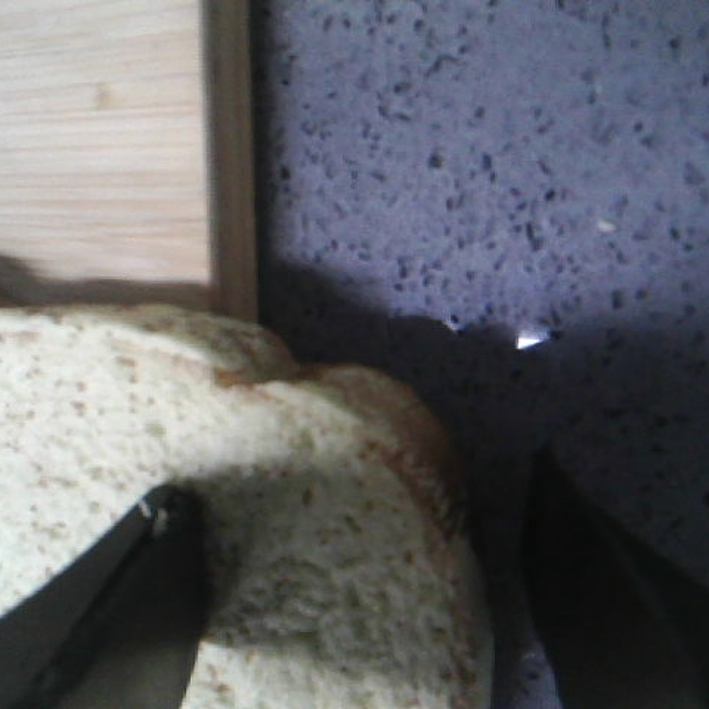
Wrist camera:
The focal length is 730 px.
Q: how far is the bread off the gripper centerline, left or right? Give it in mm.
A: 60 mm to the left
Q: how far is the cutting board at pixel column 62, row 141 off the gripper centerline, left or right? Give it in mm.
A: 57 mm to the left
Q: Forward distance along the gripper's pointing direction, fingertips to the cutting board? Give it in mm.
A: 46 mm
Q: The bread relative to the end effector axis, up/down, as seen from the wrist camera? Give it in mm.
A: 10 mm up
